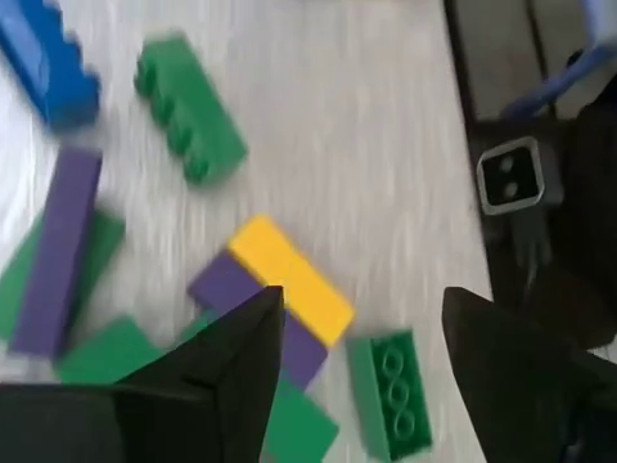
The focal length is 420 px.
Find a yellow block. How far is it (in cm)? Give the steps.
Location: (265, 252)
Edge pixels: (243, 229), (343, 329)
Size in the image = √((343 - 243)² + (329 - 229)²) = 141 px
Physical size ≈ 7.4 cm
Depth = focal length × physical size / size in the image = 420 × 7.4 / 141 = 22.0 cm
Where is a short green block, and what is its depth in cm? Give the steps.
Location: (388, 387)
Edge pixels: (356, 403), (423, 391)
Size in the image = √((423 - 356)² + (403 - 391)²) = 68 px
Physical size ≈ 3.8 cm
Depth = focal length × physical size / size in the image = 420 × 3.8 / 68 = 23.5 cm
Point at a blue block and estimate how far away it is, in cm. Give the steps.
Location: (22, 21)
Edge pixels: (15, 71), (70, 39)
Size in the image = √((70 - 15)² + (71 - 39)²) = 64 px
Physical size ≈ 2.5 cm
Depth = focal length × physical size / size in the image = 420 × 2.5 / 64 = 16.4 cm
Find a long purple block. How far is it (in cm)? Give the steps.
Location: (73, 185)
Edge pixels: (34, 353), (86, 149)
Size in the image = √((86 - 34)² + (353 - 149)²) = 211 px
Physical size ≈ 7.5 cm
Depth = focal length × physical size / size in the image = 420 × 7.5 / 211 = 14.9 cm
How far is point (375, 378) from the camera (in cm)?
21.9
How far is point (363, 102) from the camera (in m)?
0.281
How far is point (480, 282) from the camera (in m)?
0.303
